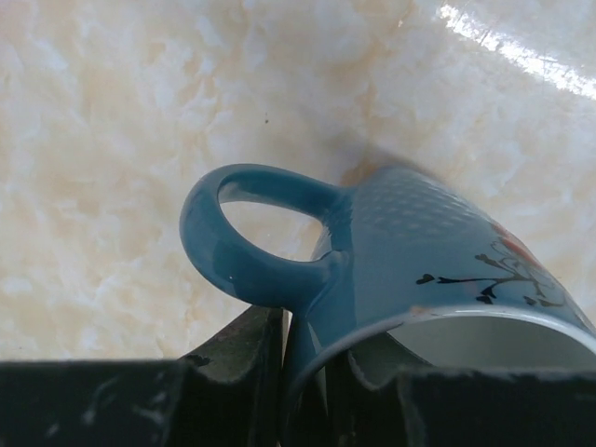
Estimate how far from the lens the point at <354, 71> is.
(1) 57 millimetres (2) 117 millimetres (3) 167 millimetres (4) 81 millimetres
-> (3) 167 millimetres
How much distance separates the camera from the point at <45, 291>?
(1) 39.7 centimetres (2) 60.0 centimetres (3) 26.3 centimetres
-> (3) 26.3 centimetres
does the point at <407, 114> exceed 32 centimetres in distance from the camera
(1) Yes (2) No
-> (2) No
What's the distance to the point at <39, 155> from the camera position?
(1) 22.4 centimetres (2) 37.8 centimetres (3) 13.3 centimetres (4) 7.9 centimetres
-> (1) 22.4 centimetres
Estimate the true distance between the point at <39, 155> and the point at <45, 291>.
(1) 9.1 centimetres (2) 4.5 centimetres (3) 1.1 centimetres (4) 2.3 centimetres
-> (1) 9.1 centimetres
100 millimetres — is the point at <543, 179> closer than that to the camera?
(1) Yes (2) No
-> (2) No
